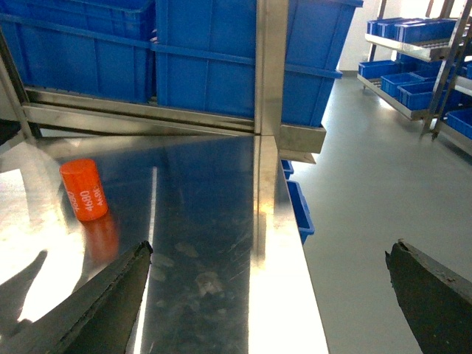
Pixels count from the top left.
> Work out how long the capacitor is.
Options: 294 mm | 165 mm | 52 mm | 92 mm
92 mm
> How far away from the viewer does the capacitor sit?
Options: 217 mm | 1554 mm | 806 mm | 418 mm
418 mm
